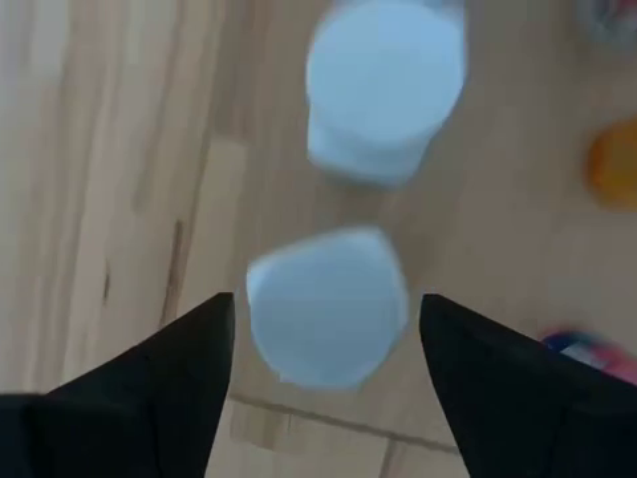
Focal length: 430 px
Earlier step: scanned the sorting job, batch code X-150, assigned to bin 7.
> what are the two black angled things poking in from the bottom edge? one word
Gripper
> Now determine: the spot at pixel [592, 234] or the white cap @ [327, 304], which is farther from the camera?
The spot at pixel [592, 234].
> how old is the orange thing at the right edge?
Can't tell its age from a photo.
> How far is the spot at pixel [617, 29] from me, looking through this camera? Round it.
Roughly 0.17 metres.
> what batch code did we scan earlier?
The batch code was X-150.
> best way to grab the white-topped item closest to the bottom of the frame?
Center over it, close gently on its sides and lift straight up so it doesn't bump the other white one.
